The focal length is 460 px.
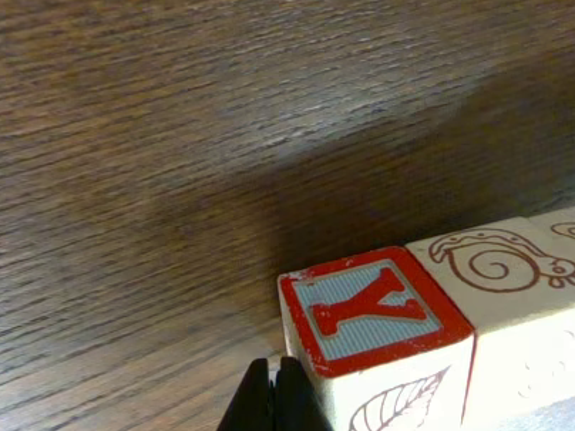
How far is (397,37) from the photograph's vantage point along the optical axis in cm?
8.7

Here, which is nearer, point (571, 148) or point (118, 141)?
point (118, 141)

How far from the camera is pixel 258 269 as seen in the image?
0.100 meters

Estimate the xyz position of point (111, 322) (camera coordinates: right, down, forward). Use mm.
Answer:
(-35, 21, 91)

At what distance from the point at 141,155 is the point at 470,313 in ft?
0.219

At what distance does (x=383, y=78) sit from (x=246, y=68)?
0.028 m

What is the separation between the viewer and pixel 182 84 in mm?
76

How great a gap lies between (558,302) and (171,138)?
78mm

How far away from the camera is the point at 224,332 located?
0.341 ft

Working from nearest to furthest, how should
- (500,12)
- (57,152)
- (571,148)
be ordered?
1. (57,152)
2. (500,12)
3. (571,148)

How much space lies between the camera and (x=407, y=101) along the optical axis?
0.095 m

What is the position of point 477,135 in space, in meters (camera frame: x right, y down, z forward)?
(0.043, -0.018, 0.106)

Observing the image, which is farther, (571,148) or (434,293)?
(571,148)

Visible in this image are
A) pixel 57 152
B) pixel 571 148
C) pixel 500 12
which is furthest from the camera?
pixel 571 148

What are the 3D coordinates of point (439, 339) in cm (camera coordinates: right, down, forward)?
(2.7, 2.2, 8.3)

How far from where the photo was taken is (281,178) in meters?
0.092

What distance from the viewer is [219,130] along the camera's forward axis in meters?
0.082

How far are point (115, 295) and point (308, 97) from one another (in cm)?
5.3

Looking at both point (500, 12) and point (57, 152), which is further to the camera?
point (500, 12)

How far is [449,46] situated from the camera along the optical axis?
9.3cm

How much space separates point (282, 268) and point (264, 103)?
0.122 ft

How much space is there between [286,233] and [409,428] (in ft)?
0.150

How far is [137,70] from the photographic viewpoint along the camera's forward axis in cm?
7.3
